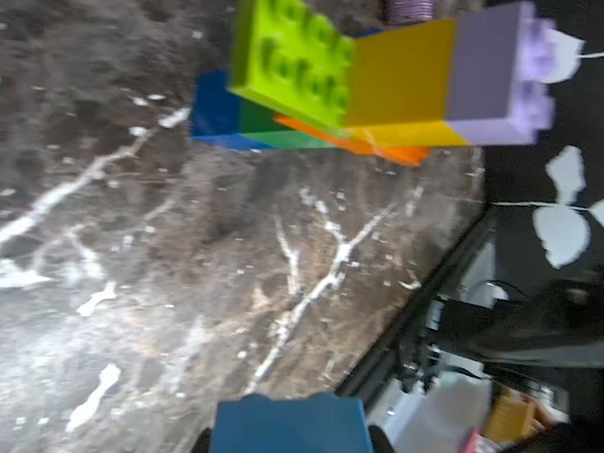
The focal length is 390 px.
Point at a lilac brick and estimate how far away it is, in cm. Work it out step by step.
Location: (497, 102)
Opposite edges: (450, 72), (547, 74)
Span in the image = sqrt((547 - 450)^2 + (74 - 72)^2) = 97 px
Physical span ≈ 2.9 cm
Depth = focal length * physical span / span in the image = 390 * 2.9 / 97 = 11.7 cm
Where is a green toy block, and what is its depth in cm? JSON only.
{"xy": [290, 57], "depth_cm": 11.7}
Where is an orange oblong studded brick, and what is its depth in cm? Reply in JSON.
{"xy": [416, 157], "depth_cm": 19.7}
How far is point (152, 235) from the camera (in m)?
0.200
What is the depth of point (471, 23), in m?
0.116
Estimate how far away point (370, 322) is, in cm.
39.1
